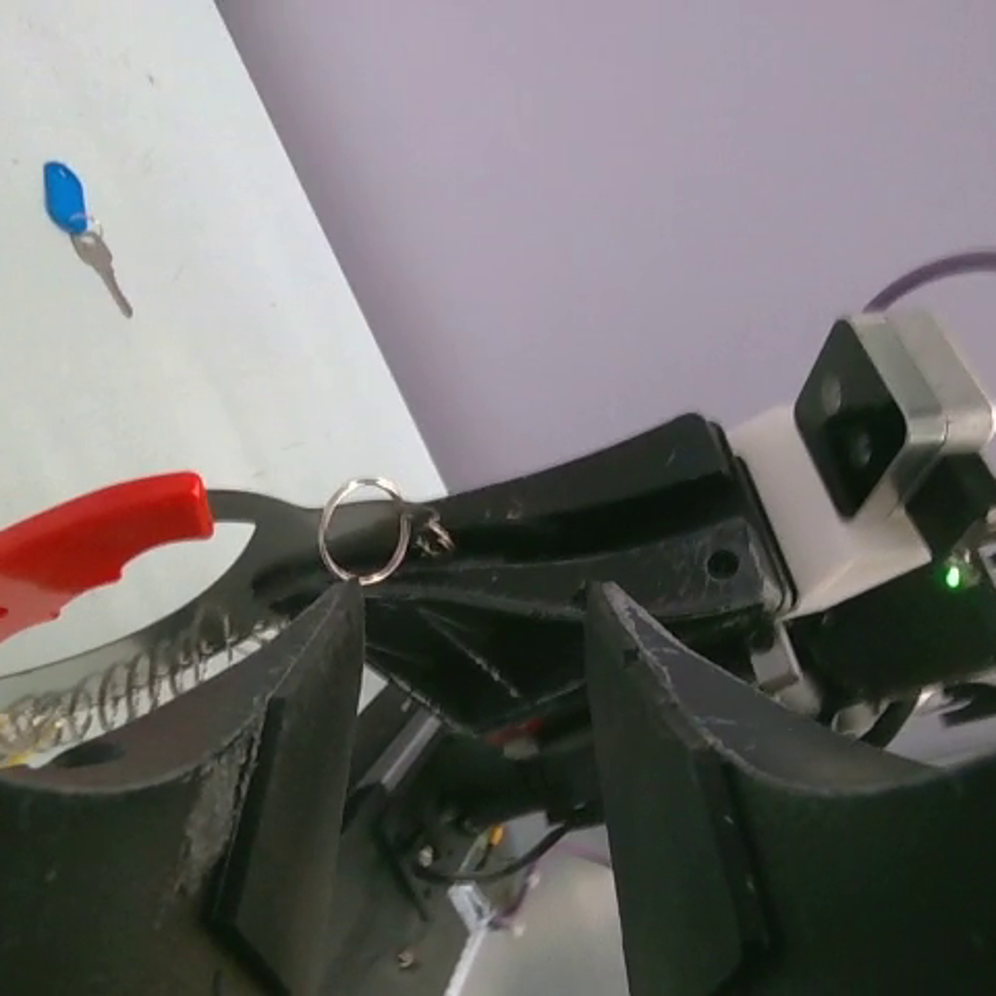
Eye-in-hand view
Input: Suppose a camera move to centre the blue key at pixel <65, 196> is too large. Which side of centre will the blue key at pixel <65, 196> end up on, right or left?
Output: right
Input: To measure how far the bare silver key shaft at pixel <88, 243> is from the gripper, holding the tape's zero end at the gripper, which way would the tape run as seen from the camera, left or right?
Output: left
Input: Say someone nudges the bare silver key shaft at pixel <88, 243> straight away from the middle of the picture. Would it slide right or left?
Output: left
